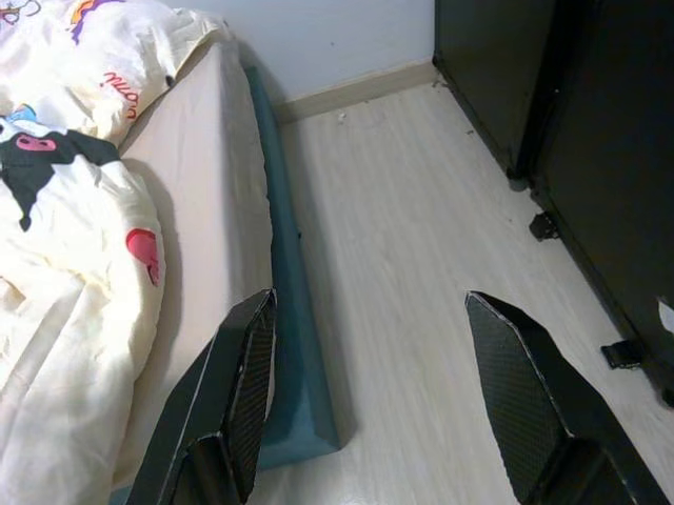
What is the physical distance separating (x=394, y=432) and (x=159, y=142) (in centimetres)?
61.4

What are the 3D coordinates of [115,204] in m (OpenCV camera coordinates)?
(-0.254, -0.051, 0.496)

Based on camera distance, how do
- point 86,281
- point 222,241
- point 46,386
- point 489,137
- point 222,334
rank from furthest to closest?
1. point 489,137
2. point 222,241
3. point 86,281
4. point 46,386
5. point 222,334

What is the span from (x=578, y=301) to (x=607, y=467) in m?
0.856

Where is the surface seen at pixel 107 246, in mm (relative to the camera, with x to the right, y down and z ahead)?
(-254, -3, 479)

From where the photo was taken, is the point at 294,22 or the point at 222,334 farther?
the point at 294,22

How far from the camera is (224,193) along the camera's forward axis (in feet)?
1.962

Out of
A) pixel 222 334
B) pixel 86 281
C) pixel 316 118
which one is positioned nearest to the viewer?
pixel 222 334

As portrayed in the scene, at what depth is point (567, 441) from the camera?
68 millimetres

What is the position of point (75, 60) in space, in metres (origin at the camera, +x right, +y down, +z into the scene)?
(-0.443, -0.319, 0.732)

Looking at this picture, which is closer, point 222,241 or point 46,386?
point 46,386

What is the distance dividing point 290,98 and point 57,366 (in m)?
0.968

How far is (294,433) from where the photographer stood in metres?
0.588

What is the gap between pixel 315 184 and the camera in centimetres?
111.0

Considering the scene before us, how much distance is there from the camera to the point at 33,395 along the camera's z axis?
391 mm

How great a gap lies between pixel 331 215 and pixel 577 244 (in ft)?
1.714

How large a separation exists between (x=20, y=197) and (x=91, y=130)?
0.611ft

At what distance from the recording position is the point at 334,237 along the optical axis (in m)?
1.006

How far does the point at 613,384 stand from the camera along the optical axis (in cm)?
72.8

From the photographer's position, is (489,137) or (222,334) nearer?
(222,334)

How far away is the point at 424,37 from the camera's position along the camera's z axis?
3.723 ft

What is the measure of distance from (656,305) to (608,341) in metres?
0.165

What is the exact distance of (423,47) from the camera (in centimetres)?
115.8
